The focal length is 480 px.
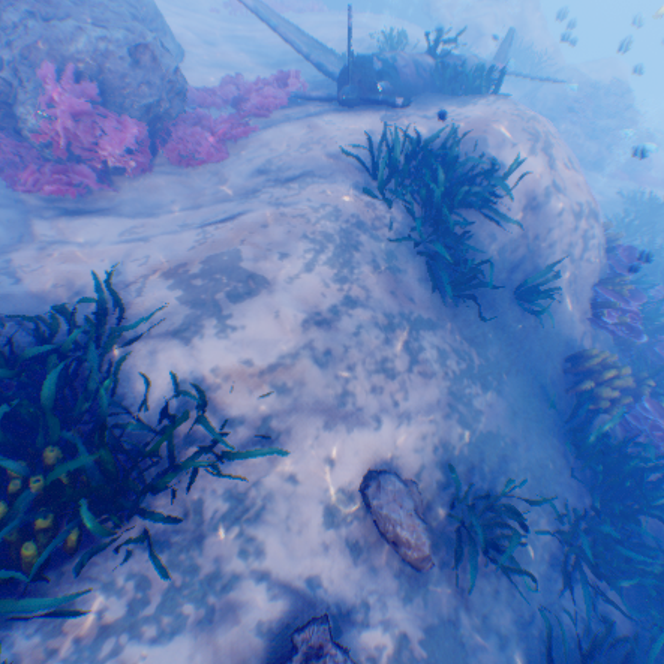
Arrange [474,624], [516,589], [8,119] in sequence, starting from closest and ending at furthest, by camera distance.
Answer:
[474,624], [516,589], [8,119]

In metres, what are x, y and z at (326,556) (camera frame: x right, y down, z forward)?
(-0.05, 2.53, 5.66)

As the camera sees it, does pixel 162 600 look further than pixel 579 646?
No

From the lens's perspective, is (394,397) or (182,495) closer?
(182,495)

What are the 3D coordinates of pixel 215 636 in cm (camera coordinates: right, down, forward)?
(-110, 288, 486)

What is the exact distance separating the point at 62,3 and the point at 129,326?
27.7ft

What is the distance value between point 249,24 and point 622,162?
65.0ft

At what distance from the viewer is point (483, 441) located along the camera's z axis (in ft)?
23.7

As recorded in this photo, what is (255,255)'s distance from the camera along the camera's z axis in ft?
22.5

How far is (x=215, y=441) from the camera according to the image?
18.6ft

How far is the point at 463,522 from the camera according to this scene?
247 inches

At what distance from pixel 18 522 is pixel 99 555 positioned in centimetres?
83

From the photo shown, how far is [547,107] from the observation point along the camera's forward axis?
22.3m

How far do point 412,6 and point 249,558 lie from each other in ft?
111

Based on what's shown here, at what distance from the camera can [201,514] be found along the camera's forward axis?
5.39 metres

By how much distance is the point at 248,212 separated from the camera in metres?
7.73

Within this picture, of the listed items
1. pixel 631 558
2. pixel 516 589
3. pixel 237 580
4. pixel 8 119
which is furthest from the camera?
pixel 8 119

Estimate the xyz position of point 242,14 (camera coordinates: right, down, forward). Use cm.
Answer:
(-402, -1440, 2083)

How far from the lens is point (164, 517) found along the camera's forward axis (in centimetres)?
495

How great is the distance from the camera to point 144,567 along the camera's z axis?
500 centimetres

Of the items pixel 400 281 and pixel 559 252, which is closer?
pixel 400 281

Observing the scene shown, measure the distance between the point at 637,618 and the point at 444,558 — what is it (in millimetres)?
2734

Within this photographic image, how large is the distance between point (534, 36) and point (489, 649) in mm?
30425
